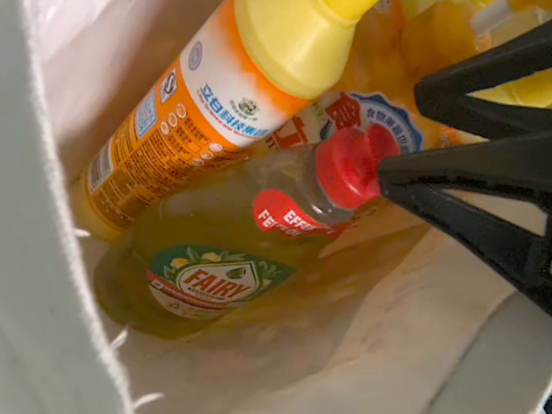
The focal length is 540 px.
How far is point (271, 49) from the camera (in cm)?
21.2
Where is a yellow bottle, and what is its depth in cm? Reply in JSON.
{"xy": [264, 58], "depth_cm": 21.4}
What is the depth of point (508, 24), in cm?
24.2
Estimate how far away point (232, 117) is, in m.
0.236
